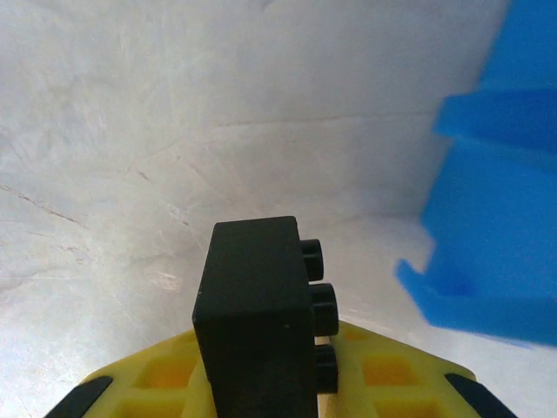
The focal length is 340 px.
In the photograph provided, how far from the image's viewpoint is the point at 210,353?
0.06 meters

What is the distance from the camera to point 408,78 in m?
0.14

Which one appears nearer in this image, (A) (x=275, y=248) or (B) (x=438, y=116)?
(A) (x=275, y=248)

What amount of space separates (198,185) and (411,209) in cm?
9.7

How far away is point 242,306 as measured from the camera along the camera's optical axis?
0.06 m

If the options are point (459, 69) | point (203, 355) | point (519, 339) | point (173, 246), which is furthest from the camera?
point (173, 246)

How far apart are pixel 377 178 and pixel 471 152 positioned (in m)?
0.04

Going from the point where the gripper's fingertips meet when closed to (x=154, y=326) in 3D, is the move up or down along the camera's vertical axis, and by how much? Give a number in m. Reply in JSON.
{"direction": "down", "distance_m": 0.024}

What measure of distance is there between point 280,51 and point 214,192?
0.211 ft

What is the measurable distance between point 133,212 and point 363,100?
0.365 feet

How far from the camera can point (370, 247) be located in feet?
0.53

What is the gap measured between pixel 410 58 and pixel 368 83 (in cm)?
1.9

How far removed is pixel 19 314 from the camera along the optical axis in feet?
0.56

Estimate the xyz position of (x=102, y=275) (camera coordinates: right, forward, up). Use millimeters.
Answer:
(-82, 163, -31)

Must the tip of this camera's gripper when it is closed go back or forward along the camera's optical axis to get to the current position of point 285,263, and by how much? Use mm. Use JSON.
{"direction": "back", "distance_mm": 18}

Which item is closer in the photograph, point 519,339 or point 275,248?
point 275,248

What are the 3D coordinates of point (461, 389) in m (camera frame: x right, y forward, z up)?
(0.032, 0.058, -0.031)

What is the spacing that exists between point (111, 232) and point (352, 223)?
111mm

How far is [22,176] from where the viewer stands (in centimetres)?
14.7

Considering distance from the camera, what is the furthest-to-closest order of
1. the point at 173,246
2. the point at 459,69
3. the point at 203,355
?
the point at 173,246 → the point at 459,69 → the point at 203,355

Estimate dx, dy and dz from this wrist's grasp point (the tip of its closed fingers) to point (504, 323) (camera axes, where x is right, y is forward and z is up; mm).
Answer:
(75, 18, -2)

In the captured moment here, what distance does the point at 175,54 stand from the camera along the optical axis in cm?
13.3

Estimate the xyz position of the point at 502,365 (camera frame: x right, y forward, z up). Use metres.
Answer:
(0.126, 0.186, -0.085)

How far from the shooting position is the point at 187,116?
0.14m

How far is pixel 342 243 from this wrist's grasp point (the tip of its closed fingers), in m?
0.08

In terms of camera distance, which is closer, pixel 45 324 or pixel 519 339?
pixel 519 339

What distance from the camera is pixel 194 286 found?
16.6 cm
